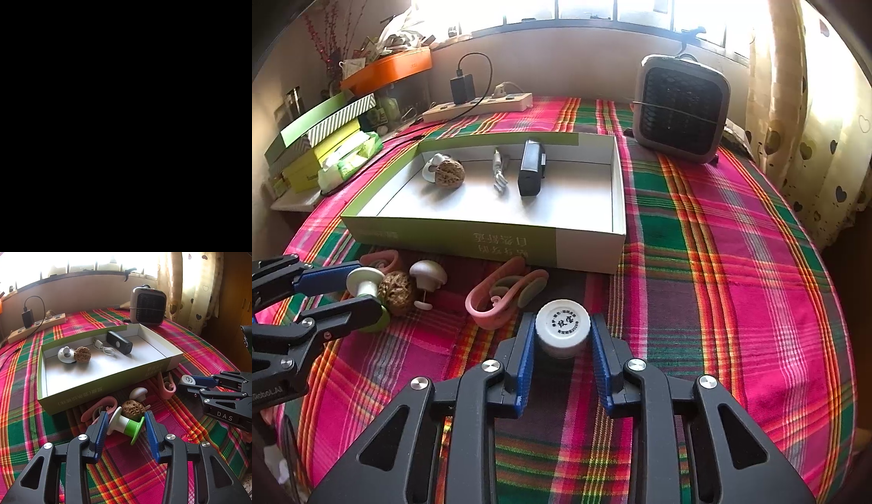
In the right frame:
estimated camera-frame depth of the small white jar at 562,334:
0.11 meters
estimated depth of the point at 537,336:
0.11 meters
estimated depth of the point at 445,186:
0.21 meters
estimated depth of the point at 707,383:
0.06 meters
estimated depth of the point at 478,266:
0.16 meters
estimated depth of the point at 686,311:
0.13 meters
